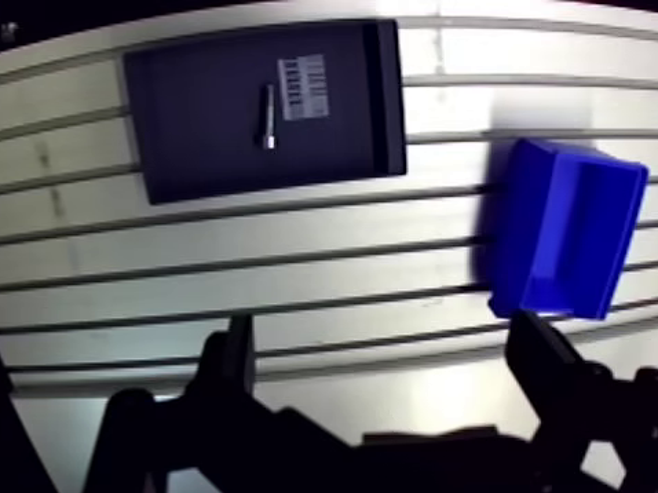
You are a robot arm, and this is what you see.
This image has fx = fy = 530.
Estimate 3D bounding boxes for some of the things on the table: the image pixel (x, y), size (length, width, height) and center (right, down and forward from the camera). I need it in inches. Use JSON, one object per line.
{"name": "black tray", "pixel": [303, 103], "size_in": [8.2, 5.1, 1.1], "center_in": [-1.9, -4.2, 15.9]}

